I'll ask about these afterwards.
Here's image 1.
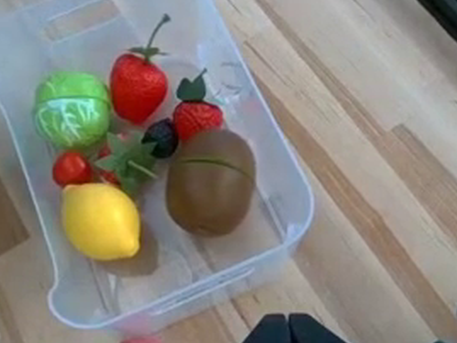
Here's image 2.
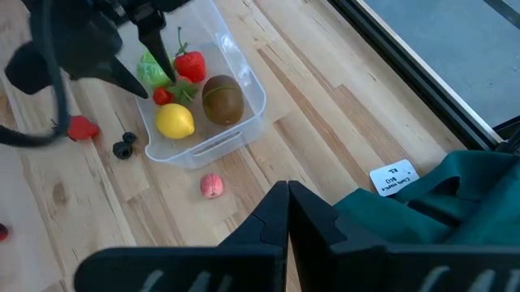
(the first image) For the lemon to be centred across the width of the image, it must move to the right.
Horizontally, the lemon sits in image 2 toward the left.
